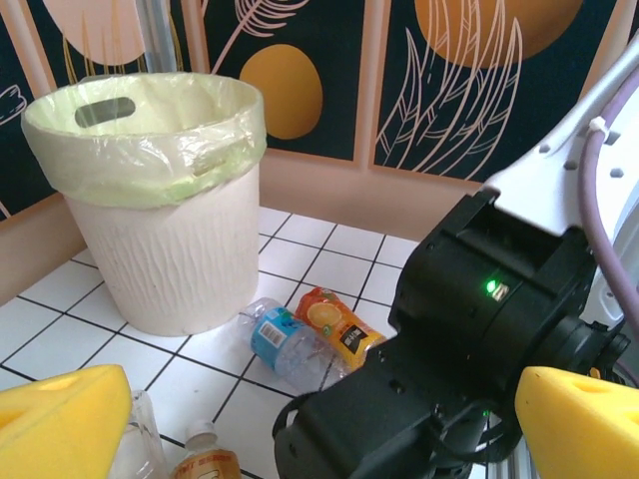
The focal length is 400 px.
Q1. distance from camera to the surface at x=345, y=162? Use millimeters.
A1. 800 millimeters.

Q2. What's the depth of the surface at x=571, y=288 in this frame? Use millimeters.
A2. 163 millimeters.

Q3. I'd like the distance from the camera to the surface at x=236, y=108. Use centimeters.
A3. 55.8 centimeters.

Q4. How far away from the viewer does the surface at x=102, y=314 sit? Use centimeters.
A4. 58.5 centimeters.

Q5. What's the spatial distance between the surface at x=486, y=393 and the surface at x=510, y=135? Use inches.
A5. 23.7 inches.

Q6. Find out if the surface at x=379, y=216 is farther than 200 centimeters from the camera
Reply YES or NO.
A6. NO.

